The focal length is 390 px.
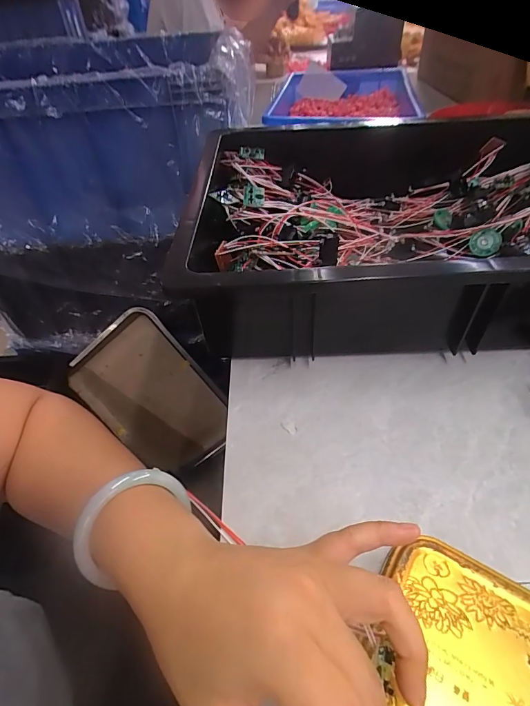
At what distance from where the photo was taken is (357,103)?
2.405 feet

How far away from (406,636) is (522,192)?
425mm

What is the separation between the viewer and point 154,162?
0.575 metres

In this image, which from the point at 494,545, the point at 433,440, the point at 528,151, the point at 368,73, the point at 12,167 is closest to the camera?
the point at 494,545

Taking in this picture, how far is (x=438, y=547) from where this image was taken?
0.207 meters

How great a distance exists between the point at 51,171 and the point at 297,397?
1.831ft

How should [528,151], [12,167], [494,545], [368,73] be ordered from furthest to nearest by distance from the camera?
[368,73] > [12,167] > [528,151] > [494,545]

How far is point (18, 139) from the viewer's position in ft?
1.837

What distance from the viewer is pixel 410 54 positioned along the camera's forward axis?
1.002 meters

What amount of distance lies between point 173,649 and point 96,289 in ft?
2.224

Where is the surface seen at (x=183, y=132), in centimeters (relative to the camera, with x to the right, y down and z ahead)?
(-11.5, -31.1, 54.5)

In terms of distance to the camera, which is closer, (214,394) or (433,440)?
(433,440)

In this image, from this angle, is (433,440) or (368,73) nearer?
(433,440)

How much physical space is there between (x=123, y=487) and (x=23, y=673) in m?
0.175

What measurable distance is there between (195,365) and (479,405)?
60.0cm

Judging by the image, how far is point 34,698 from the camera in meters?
0.263

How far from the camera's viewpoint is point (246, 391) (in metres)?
0.303

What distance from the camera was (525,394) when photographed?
28.8 cm

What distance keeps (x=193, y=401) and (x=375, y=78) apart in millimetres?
743

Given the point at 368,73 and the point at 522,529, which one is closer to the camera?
the point at 522,529

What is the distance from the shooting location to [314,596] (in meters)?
0.150

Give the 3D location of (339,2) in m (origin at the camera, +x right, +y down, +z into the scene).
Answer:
(0.322, -1.522, 1.676)

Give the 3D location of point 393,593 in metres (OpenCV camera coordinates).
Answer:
(0.051, 0.095, 0.153)
